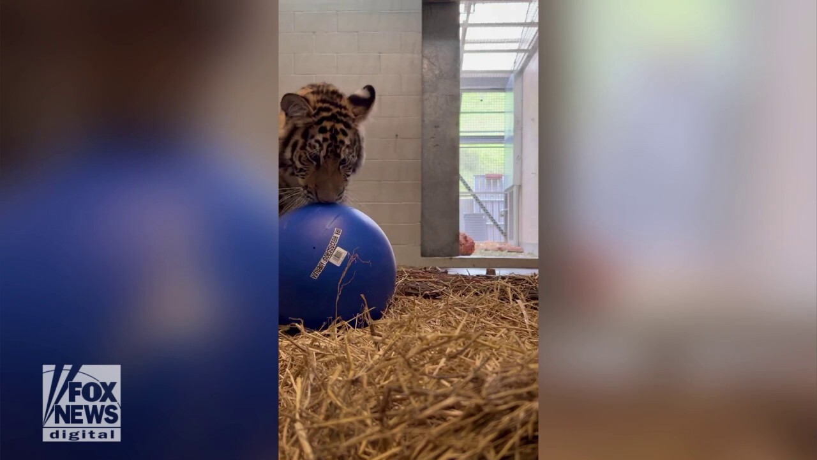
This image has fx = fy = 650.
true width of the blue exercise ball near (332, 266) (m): 0.25
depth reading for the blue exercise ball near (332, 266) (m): 1.39
